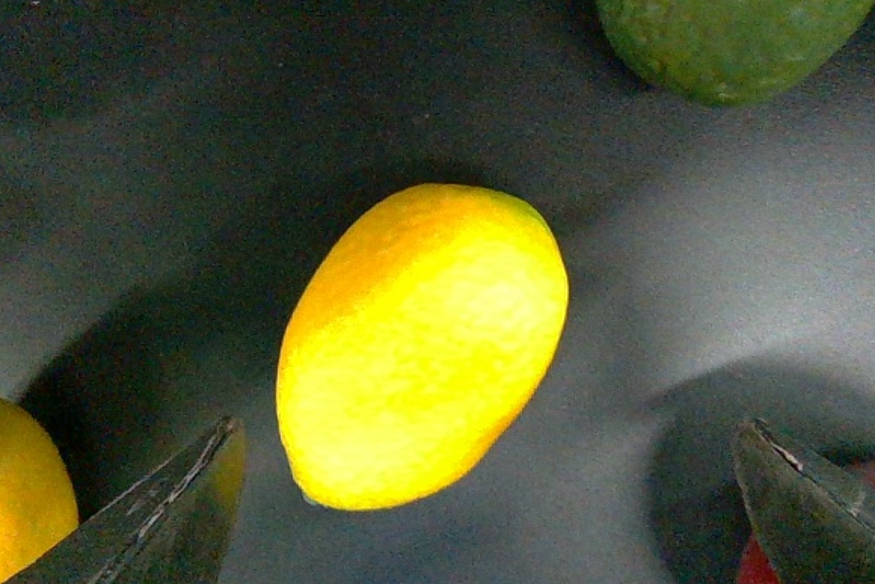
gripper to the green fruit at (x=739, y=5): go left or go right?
right
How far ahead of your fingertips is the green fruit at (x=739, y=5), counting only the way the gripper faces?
42 mm
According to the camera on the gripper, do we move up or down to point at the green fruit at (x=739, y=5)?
up
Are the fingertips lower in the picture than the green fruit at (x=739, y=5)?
yes
